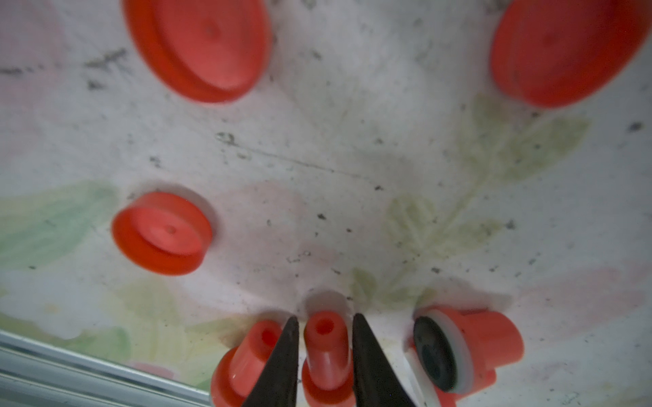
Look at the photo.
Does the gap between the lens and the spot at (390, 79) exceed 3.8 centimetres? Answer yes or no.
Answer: yes
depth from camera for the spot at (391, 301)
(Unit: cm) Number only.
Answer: 9.7
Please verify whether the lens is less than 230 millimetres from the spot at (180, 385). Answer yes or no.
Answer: yes
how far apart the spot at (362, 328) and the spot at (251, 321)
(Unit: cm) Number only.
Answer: 5.2
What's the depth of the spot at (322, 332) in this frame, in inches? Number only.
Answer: 3.6
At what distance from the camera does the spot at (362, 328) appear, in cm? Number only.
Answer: 8.4
